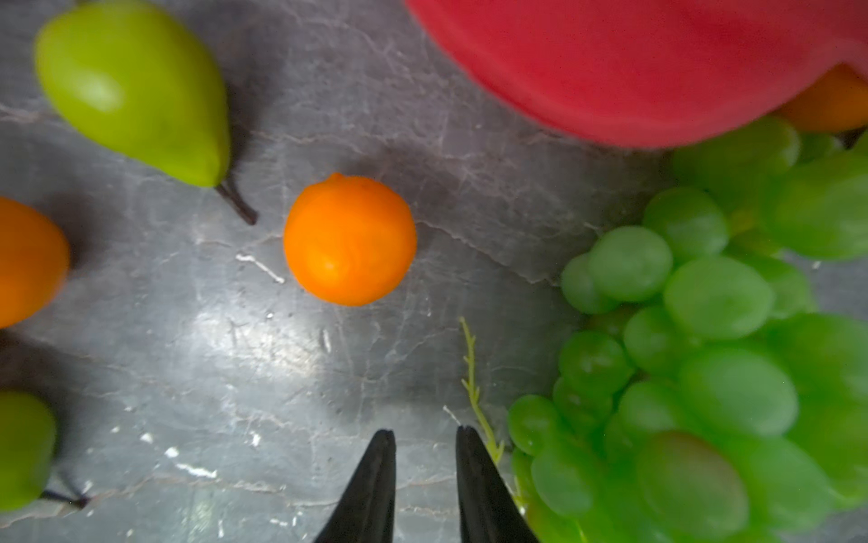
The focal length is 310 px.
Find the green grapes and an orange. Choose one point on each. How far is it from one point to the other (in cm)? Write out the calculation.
Green grapes: pixel (704, 329), depth ≈ 7.3 cm
Orange: pixel (350, 240), depth ≈ 6.8 cm
Gap in the image plane ≈ 8.6 cm
Depth gap = 7.3 − 6.8 = 0.5 cm
Total distance = √(gap in the image plane² + depth gap²) = √(8.6² + 0.5²) = 8.6 cm
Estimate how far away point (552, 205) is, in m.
0.102
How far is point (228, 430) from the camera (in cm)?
10.6
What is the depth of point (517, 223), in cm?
10.2
